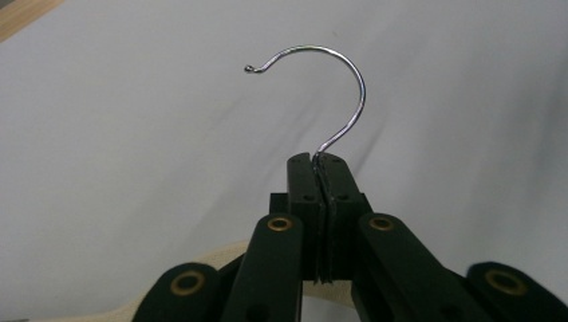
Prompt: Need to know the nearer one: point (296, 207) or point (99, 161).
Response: point (296, 207)

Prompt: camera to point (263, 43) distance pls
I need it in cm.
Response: 20.2 centimetres

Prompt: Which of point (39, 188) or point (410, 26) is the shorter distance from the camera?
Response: point (39, 188)

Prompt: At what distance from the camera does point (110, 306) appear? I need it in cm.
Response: 12.7 centimetres

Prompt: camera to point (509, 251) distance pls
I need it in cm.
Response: 12.5 centimetres

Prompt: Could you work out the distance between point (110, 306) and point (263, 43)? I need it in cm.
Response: 17.6 centimetres

